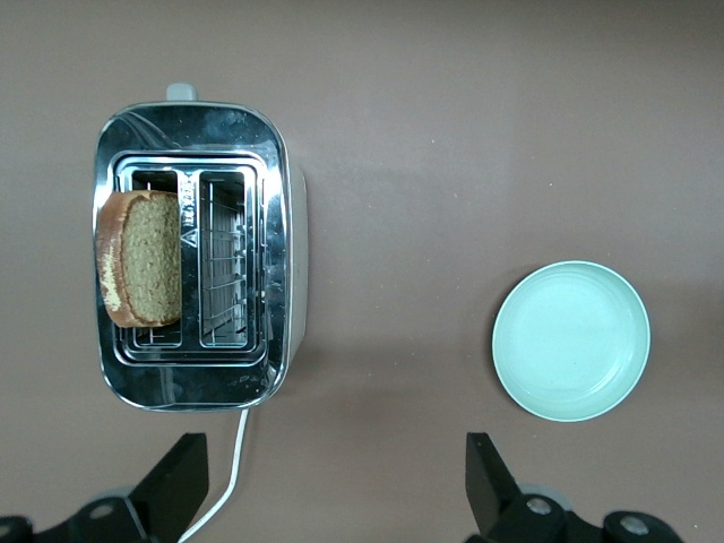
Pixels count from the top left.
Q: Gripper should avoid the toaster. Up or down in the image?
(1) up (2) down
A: 2
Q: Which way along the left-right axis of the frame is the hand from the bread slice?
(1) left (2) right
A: 2
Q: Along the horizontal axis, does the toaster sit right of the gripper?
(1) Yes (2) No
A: 2
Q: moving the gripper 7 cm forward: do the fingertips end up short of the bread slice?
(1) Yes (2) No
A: 1
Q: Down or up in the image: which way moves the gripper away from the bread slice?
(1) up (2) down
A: 2
